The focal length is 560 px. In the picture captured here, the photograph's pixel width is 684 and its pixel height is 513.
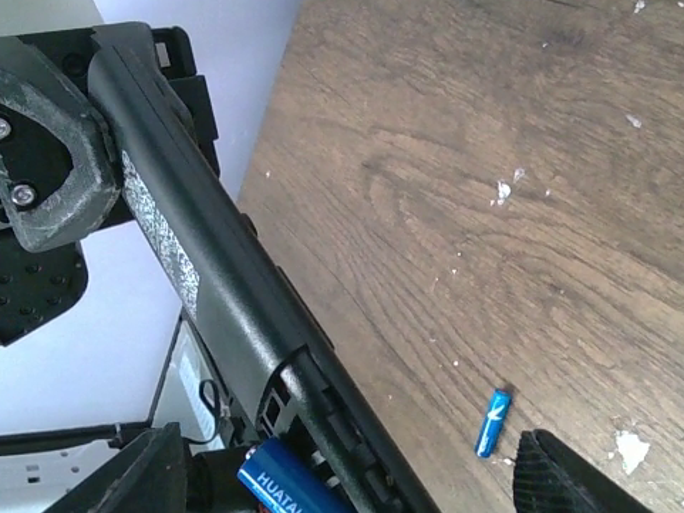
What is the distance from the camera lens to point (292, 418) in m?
0.102

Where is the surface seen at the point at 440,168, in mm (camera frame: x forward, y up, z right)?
(391, 62, 69)

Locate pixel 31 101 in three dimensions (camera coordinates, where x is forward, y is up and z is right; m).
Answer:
(0.151, 0.041, -0.083)

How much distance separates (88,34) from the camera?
0.596 feet

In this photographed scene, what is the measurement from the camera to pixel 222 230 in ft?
0.396

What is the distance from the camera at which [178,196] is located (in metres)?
0.126

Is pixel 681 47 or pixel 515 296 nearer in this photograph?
pixel 681 47

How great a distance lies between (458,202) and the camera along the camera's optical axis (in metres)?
0.374

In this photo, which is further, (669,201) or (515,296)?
(515,296)

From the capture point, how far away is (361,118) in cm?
47.1

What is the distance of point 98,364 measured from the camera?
78.4cm

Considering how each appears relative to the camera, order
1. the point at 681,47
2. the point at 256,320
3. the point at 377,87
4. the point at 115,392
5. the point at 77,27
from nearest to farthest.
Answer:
the point at 256,320, the point at 77,27, the point at 681,47, the point at 377,87, the point at 115,392

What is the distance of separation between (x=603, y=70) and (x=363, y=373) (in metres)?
0.275

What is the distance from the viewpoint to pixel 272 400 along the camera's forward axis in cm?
10.6

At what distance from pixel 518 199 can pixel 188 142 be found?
0.246 meters

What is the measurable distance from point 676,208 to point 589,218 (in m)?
0.045

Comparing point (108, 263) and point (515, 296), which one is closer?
point (515, 296)

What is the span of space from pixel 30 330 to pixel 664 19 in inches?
14.32

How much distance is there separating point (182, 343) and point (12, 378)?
0.712ft

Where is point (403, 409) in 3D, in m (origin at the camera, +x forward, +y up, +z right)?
(0.403, -0.112, 0.045)

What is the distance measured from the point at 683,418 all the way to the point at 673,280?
0.064 metres

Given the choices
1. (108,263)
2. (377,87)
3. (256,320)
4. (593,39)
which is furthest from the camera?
(108,263)

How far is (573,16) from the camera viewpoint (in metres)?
0.311
